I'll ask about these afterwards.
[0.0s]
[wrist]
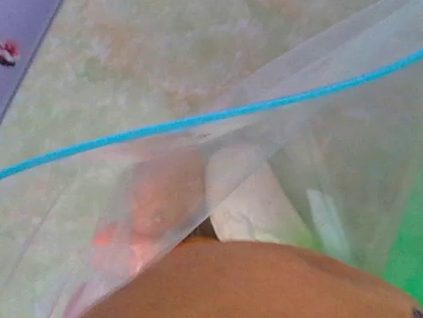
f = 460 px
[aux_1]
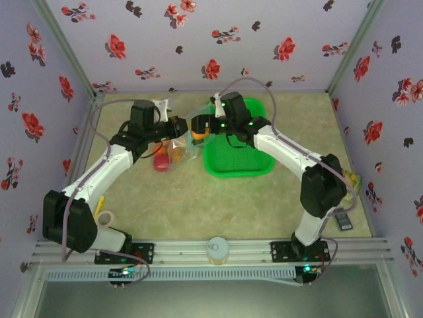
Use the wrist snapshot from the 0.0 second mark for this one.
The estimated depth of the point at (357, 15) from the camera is 35.3 centimeters.
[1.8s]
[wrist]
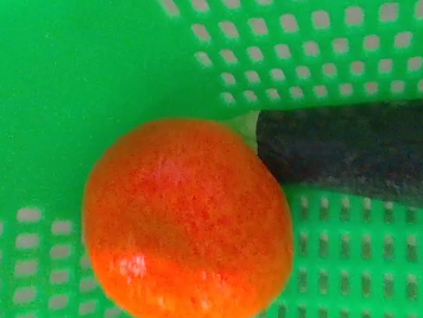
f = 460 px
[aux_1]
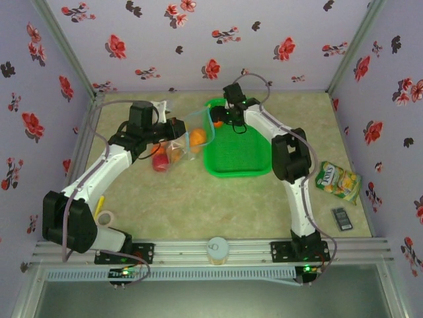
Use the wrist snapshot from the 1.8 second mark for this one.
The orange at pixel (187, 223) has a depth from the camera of 11.3 centimeters.
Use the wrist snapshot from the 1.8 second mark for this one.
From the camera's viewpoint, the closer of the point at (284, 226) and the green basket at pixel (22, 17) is the green basket at pixel (22, 17).
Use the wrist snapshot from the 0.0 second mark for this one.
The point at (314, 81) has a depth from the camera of 35.1 centimeters.
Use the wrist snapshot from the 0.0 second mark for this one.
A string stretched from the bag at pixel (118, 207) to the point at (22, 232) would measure 12.4 centimeters.
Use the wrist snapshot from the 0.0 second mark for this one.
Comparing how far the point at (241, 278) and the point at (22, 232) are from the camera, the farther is the point at (22, 232).
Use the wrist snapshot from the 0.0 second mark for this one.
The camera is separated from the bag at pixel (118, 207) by 40.2 centimeters.
